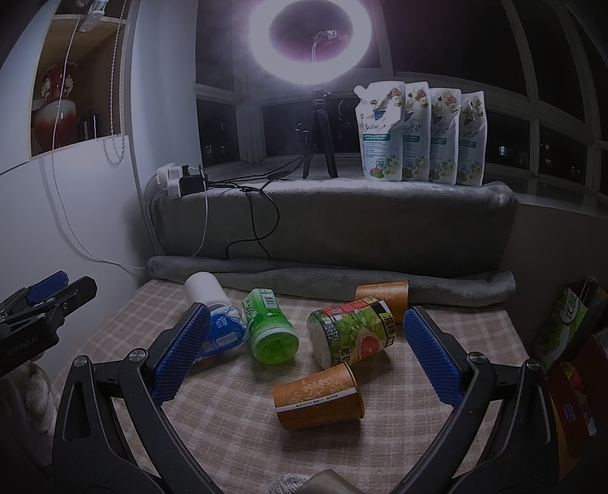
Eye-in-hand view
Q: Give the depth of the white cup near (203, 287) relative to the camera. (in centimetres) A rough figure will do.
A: 36 cm
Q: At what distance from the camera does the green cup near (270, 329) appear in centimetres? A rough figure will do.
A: 28 cm
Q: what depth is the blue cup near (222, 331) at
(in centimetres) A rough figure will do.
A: 29 cm
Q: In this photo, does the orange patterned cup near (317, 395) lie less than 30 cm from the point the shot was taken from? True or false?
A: true
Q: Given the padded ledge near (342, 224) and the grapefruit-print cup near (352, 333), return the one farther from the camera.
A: the padded ledge
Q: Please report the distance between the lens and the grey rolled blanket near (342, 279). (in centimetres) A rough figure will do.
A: 40 cm
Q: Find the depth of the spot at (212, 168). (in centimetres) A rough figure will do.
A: 92 cm
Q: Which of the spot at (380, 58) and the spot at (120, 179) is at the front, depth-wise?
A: the spot at (120, 179)
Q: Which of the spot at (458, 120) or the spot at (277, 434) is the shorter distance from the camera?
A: the spot at (277, 434)
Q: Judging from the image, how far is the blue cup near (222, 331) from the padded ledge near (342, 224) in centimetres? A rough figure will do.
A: 26 cm
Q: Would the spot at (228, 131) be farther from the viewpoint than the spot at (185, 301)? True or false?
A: true
